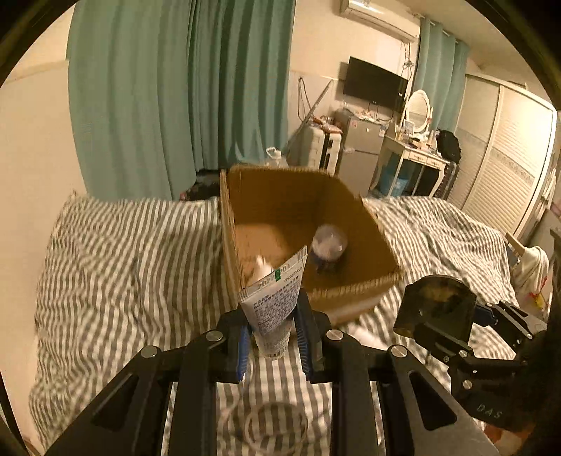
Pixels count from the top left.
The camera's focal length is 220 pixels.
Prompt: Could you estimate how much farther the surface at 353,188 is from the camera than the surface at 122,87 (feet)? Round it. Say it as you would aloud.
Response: Five feet.

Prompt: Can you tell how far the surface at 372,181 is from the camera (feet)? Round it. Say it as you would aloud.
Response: Seven feet.

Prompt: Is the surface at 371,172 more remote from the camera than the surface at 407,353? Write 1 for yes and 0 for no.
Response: 1

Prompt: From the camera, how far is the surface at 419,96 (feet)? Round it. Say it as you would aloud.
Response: Five feet.

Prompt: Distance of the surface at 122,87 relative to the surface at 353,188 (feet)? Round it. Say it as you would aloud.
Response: Seven feet.

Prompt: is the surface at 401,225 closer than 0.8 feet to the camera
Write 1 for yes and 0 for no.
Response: 0

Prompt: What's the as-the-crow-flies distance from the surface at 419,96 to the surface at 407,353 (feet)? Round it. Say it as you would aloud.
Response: Nine feet.

